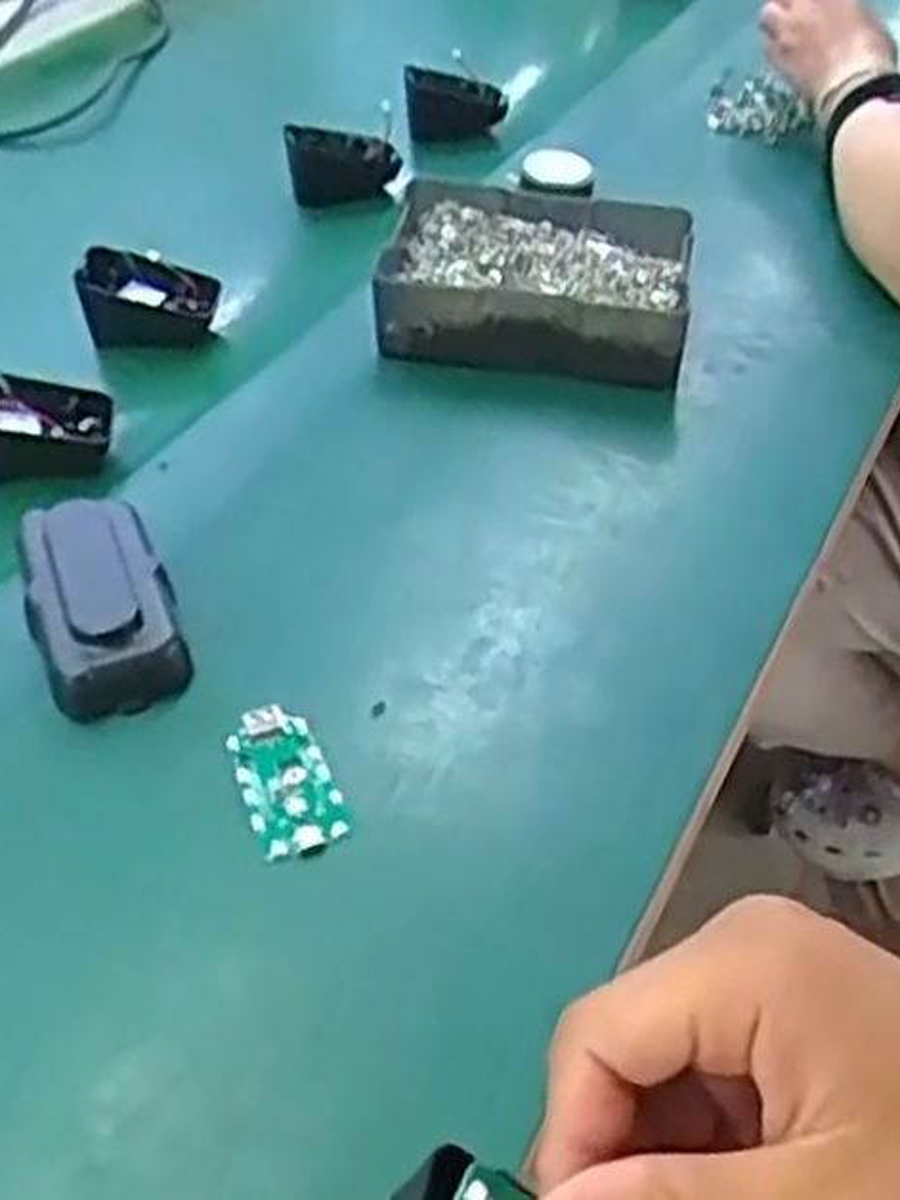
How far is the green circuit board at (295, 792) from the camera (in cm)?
46.3
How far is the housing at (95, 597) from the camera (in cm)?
50.4
